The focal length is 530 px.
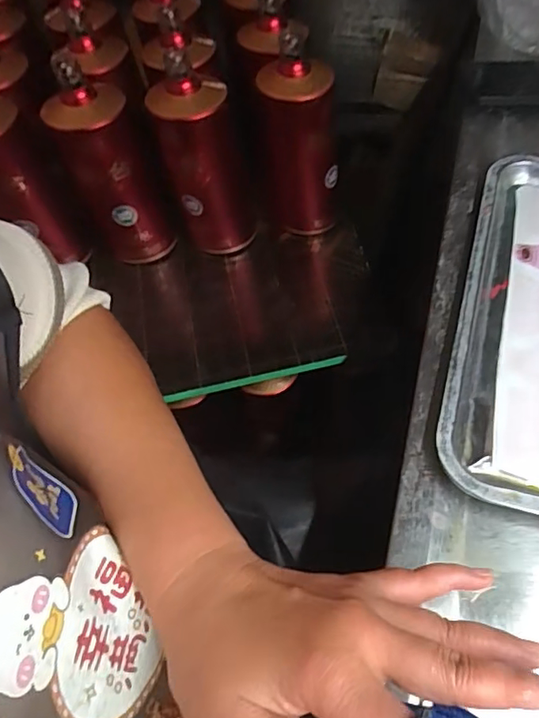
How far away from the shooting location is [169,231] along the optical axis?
0.712m

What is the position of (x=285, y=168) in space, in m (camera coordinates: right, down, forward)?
(0.026, -0.218, 0.632)

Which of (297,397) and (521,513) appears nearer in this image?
(521,513)

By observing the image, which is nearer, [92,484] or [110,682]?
[110,682]

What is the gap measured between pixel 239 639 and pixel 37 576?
3.15 inches

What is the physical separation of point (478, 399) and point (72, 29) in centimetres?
60.0

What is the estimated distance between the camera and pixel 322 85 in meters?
0.547

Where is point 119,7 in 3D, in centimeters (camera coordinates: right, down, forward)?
(-17.6, -43.4, 72.9)

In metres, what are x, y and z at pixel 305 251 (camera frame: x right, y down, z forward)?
(0.051, -0.127, 0.651)

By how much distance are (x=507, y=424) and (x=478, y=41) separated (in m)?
0.541

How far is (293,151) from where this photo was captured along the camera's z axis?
1.995 feet

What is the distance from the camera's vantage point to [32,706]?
0.199 metres

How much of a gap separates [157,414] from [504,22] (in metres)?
0.617

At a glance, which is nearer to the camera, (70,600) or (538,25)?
(70,600)

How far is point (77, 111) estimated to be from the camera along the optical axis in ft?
1.862

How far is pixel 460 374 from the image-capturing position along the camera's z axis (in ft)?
1.132

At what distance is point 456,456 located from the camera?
312mm

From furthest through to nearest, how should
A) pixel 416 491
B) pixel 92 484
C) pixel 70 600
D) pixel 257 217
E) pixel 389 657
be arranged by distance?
1. pixel 257 217
2. pixel 416 491
3. pixel 92 484
4. pixel 70 600
5. pixel 389 657

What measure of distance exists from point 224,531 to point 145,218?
0.478 metres

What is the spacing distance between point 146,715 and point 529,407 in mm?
289

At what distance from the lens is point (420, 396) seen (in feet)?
1.154

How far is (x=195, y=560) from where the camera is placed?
0.805ft

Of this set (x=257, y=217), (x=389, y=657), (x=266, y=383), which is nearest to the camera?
(x=389, y=657)
